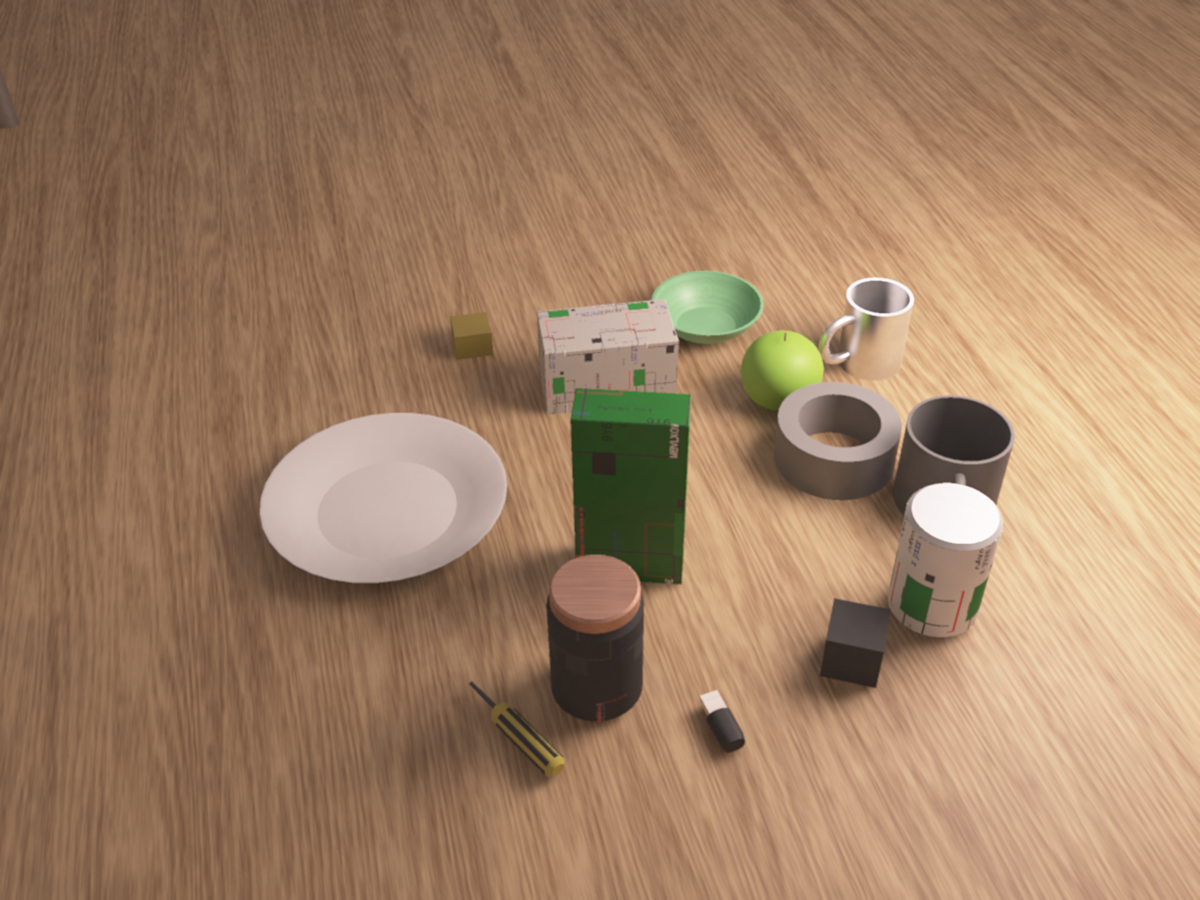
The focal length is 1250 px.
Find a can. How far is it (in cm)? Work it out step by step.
Pixel: (944, 559)
Edge pixels: (925, 635), (962, 486)
Size in the image = √((962 - 925)² + (635 - 486)²) = 154 px
Actual size ≈ 12.5 cm
Depth = focal length × actual size / size in the image = 1250 × 12.5 / 154 = 101.5 cm
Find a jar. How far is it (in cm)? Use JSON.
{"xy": [595, 637], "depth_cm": 89.3}
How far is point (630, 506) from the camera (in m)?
1.009
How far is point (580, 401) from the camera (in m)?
0.970
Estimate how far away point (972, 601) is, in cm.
99.3
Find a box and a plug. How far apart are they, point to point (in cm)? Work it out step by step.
Box: pixel (631, 478), depth ≈ 98.9 cm
Plug: pixel (722, 722), depth ≈ 94.0 cm
Difference across the image ≈ 19.5 cm
Depth difference = 98.9 - 94.0 = 4.9 cm
Total distance = √(difference across the image² + depth difference²) = √(19.5² + 4.9²) = 20.1 cm
